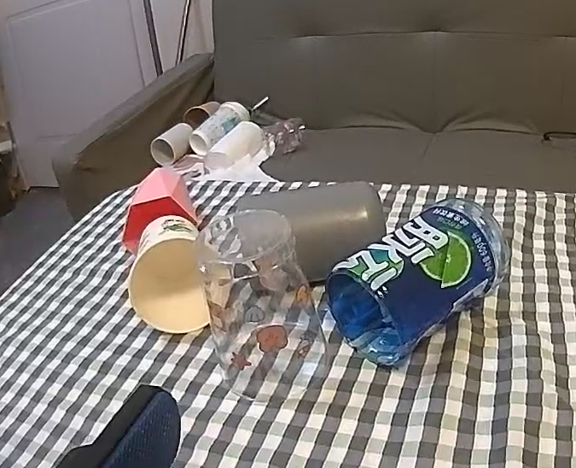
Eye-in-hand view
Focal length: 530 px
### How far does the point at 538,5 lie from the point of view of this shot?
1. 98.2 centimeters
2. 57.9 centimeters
1

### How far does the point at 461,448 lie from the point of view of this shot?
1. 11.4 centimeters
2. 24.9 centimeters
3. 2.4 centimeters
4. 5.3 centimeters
2

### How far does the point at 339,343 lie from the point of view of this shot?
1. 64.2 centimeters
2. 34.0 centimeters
2

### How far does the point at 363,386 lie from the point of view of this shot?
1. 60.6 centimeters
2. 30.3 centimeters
2

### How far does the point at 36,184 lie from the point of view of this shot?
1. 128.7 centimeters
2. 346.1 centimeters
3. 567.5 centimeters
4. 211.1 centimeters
4

